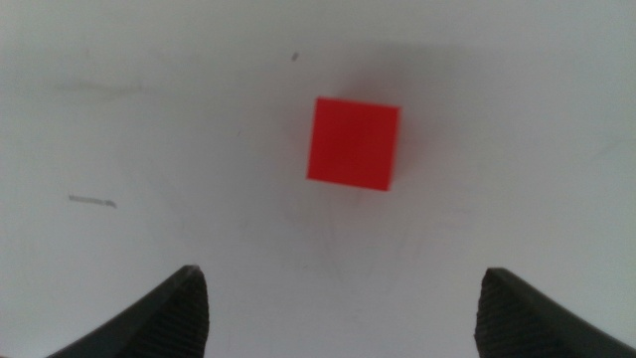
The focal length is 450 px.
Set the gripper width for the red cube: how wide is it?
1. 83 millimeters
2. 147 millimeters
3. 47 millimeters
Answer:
3
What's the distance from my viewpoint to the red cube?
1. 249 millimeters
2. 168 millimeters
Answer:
1
